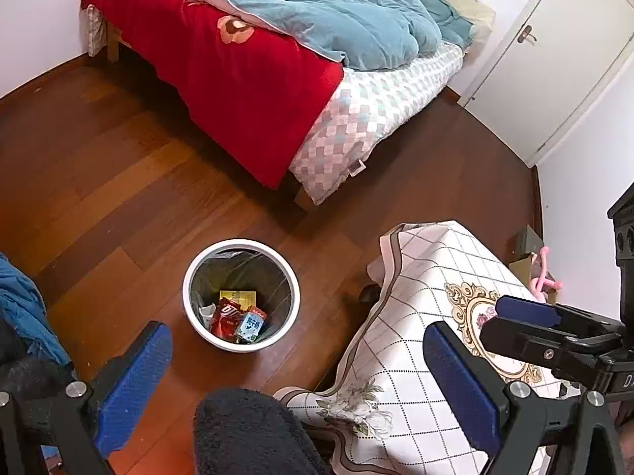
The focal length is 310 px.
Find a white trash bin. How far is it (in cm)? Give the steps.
Location: (289, 280)
Edge pixels: (181, 295), (300, 295)
Span in pixels = 300 - 181 = 119 px
Actual span ≈ 24.5 cm
Depth = focal length × actual span / span in pixels = 310 × 24.5 / 119 = 63.8 cm
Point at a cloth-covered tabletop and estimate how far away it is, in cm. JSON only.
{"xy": [415, 294], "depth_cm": 57.2}
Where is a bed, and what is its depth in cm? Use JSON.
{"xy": [369, 106], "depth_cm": 76.7}
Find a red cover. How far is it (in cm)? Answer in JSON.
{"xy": [233, 81], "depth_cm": 86.8}
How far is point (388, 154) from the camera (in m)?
1.492
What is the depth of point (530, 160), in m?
2.178
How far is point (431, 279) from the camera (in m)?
0.583
